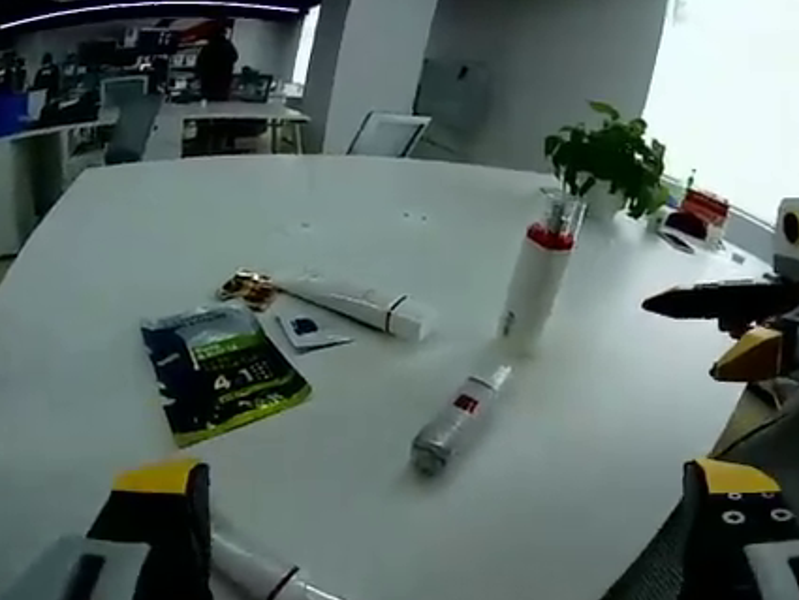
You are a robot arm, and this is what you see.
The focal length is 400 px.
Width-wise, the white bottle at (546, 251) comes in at 1.8 inches.
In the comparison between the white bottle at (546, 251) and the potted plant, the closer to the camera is the white bottle.
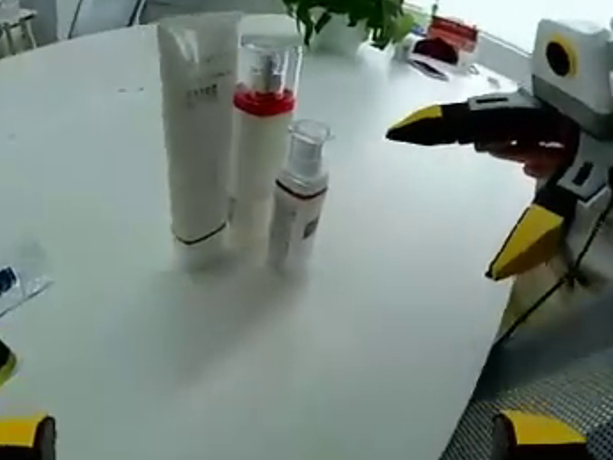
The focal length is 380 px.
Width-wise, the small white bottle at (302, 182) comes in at 1.3 inches.
